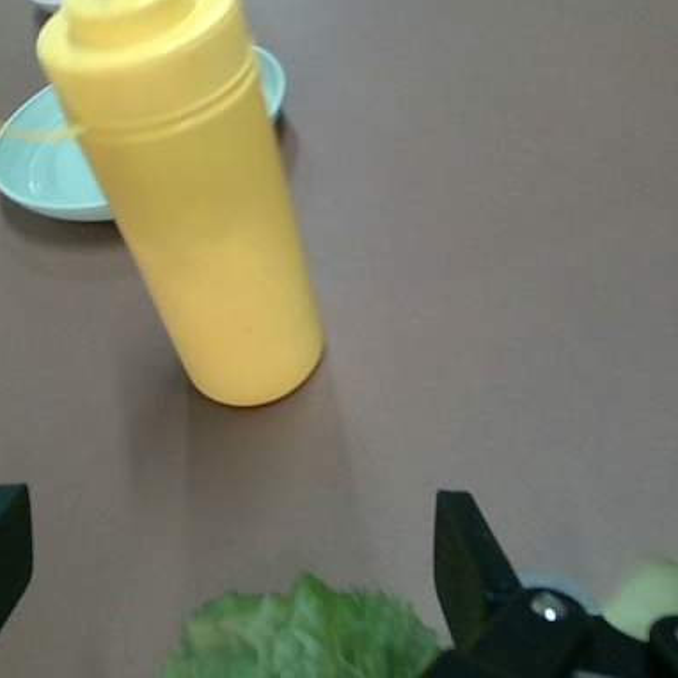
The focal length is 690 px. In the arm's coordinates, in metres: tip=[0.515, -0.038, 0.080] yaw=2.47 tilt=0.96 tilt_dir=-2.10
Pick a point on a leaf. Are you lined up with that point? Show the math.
Leaf: pixel (307, 634)
Going straight down, the gripper lands at: (298, 615)
Error right in the picture: about 0.003 m
Error up in the picture: about -0.007 m
Picture right, in the arm's axes = (cos(yaw), sin(yaw)) = (cos(2.47), sin(2.47)) = (-0.783, 0.622)
Picture up, in the arm's axes = (-sin(yaw), cos(yaw)) = (-0.622, -0.783)
Move = error right * picture right + error up * picture up = 0.003 * (-0.783, 0.622) + (-0.007) * (-0.622, -0.783) = (0.002, 0.007) m
Goal = tip + move = (0.515, -0.038) + (0.002, 0.007) = (0.517, -0.031) m
Length of the move = sqrt(0.002^2 + 0.007^2) = 0.007 m
Lined up (within 0.02 m)? 0.007 < 0.02, so yes
